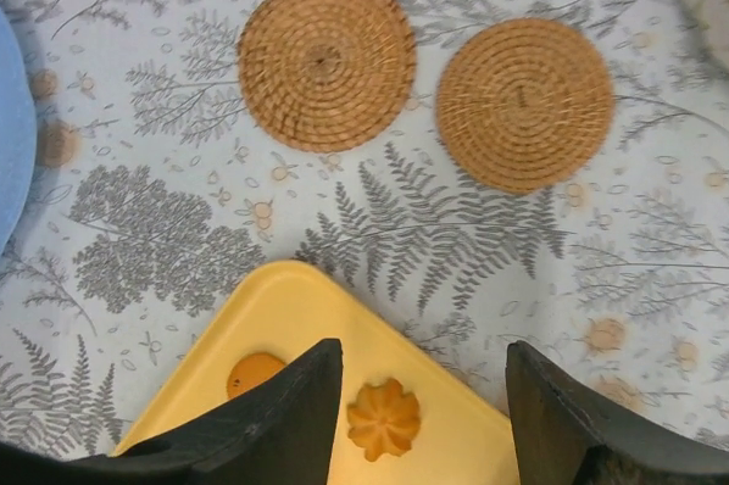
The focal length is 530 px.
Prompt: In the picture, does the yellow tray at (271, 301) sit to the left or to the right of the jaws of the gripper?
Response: left

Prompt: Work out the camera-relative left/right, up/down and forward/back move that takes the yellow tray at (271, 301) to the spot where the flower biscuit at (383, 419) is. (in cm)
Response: 6.7 centimetres right, then 6.6 centimetres down, then 1.3 centimetres back

